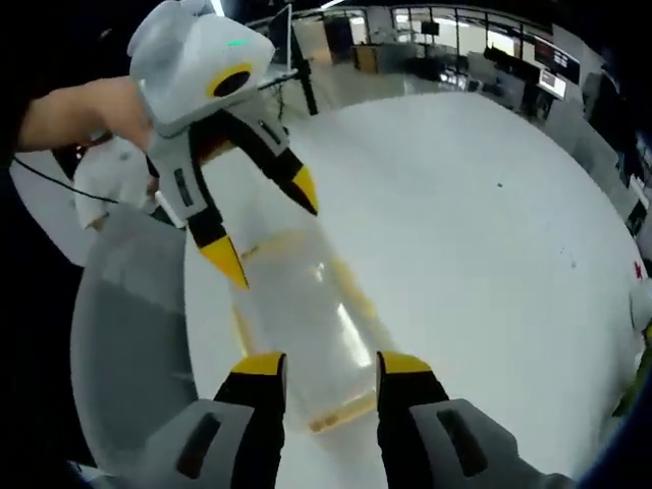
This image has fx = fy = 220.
Tell me whether the point at column 273, row 141 is closer to the camera than the point at column 233, row 197. Write 1 for yes and 0 for no. Answer: 1
How far does the point at column 209, row 340 lie from the point of view of this shot? Give it in inches. Tell me briefly. Answer: The camera is 9.5 inches from the point at column 209, row 340.
Work out how far the point at column 166, row 118 is from the camera's viewpoint. Give it in inches. Tell me briefly. Answer: 3.0 inches from the camera.
What distance separates the point at column 314, row 228 from the point at column 166, row 118? Give it in inches. Tell me briefly. Answer: The distance is about 9.8 inches.
Estimate, in the real 3D scene, the distance from the point at column 233, row 197 to the point at column 160, row 334. Give it in inches. Tell me briefly. Answer: roughly 11.5 inches
The point at column 293, row 291 is how far from the point at column 273, row 141? Give it in inches. Tell me briefly. Answer: Around 7.0 inches, point to point.
What depth does the camera see the point at column 314, row 228 at? Give it in inches. Tell me briefly. Answer: Its depth is about 12.3 inches.
